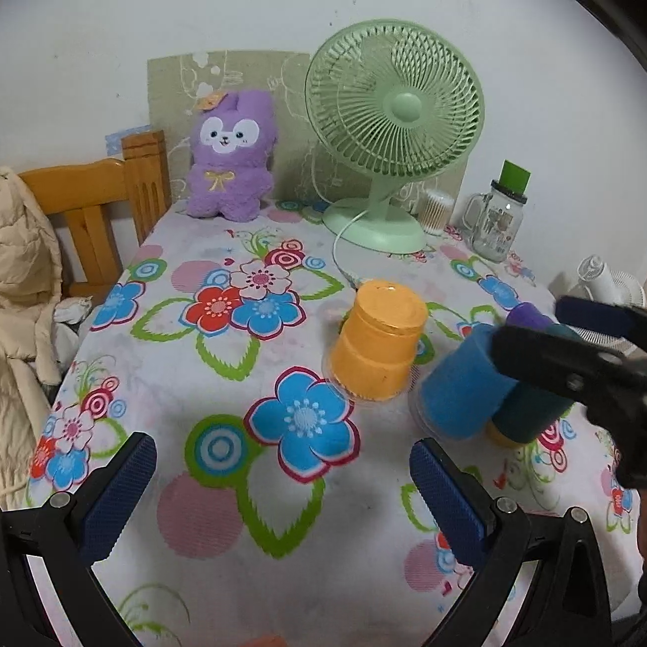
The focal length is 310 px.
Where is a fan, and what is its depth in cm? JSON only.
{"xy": [394, 99], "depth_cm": 22.6}
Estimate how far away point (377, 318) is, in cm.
19.2
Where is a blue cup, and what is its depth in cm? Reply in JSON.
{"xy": [464, 391], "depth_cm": 18.8}
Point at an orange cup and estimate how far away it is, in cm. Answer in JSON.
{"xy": [375, 349], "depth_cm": 20.4}
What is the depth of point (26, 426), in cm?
26.3
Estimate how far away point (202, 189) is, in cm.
41.6
